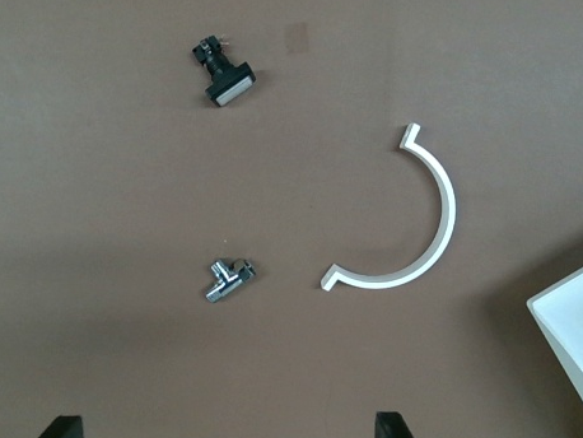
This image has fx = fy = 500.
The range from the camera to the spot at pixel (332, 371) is 21.9 inches.
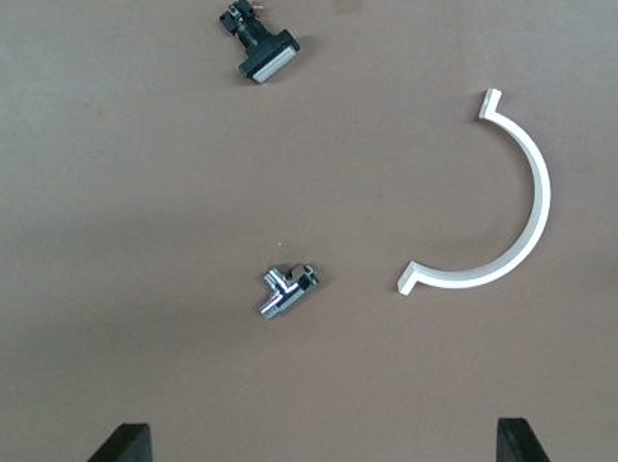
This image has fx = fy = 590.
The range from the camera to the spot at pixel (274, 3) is 19.4 inches.
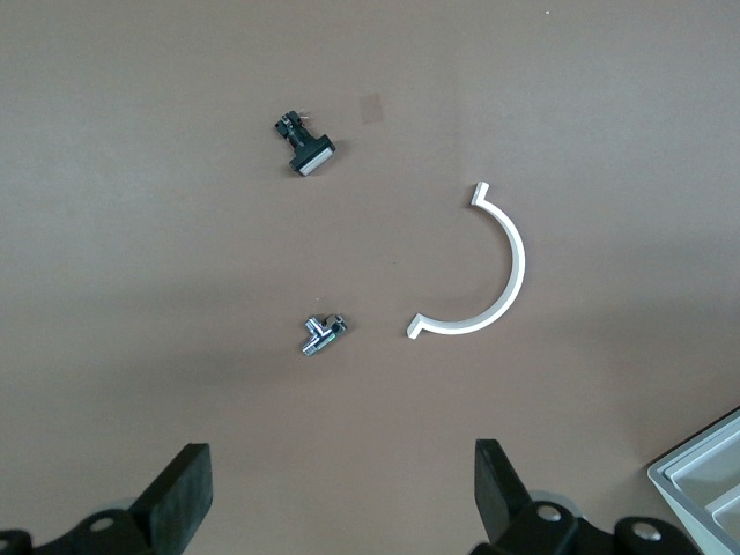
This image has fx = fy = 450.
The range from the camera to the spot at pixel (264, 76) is 19.2 inches.
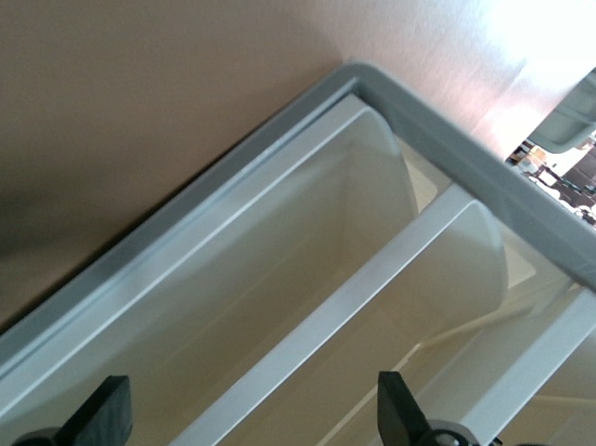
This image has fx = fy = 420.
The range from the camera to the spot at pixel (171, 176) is 6.9 inches.
